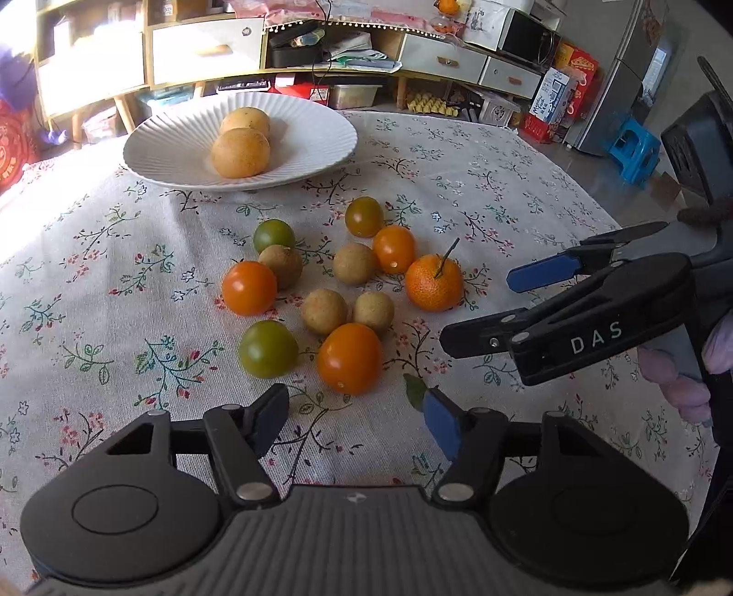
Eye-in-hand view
Find out if the spot at (339, 367) is farther than 270 mm from the camera
Nope.
What's the extra depth of the spot at (627, 433) beyond the spot at (520, 516)?
123 mm.
Say how far the spot at (339, 367) is from the spot at (293, 297).
62 mm.
What's the camera depth reading for the spot at (477, 433)?
83 mm.
What's the distance to the spot at (565, 185) from the camera position?
411 mm.
Please tell me the depth of the spot at (293, 297) as seen from the camera.
197 mm.
